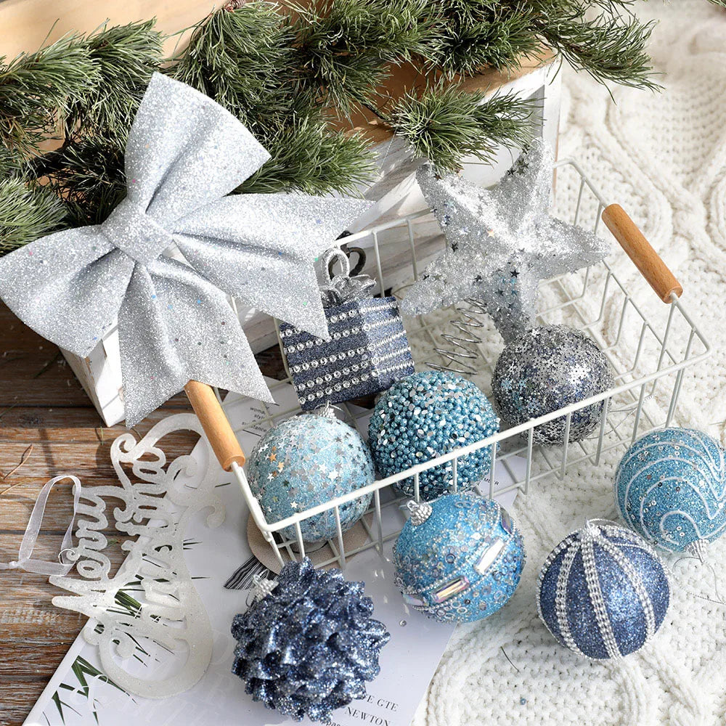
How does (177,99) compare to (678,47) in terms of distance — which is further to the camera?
(678,47)

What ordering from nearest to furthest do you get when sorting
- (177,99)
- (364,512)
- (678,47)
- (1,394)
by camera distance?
(177,99), (364,512), (1,394), (678,47)

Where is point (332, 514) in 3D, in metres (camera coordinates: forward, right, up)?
(0.75, -0.02, -0.12)

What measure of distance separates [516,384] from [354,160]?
0.24m

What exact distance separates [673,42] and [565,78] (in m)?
0.14

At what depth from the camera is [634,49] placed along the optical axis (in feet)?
2.65

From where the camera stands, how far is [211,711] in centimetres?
74

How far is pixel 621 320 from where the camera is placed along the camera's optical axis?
0.90 m

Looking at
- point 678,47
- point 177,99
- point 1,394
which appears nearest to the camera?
point 177,99

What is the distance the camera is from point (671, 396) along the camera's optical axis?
2.89ft

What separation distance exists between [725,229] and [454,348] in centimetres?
34

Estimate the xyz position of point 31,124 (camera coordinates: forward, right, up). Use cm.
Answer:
(65, -24, 17)

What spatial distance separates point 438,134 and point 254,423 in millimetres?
338

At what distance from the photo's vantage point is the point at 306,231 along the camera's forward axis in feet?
2.42

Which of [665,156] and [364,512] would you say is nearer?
[364,512]

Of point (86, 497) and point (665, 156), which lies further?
point (665, 156)

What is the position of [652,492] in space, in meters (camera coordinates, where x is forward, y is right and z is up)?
(0.75, 0.24, -0.11)

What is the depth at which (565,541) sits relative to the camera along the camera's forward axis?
721 mm

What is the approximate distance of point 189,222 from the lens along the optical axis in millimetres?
698

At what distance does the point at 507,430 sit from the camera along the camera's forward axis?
0.74 m

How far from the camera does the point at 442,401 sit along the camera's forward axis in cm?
77

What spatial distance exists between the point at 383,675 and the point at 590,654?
0.55 feet

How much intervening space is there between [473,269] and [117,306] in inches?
12.5
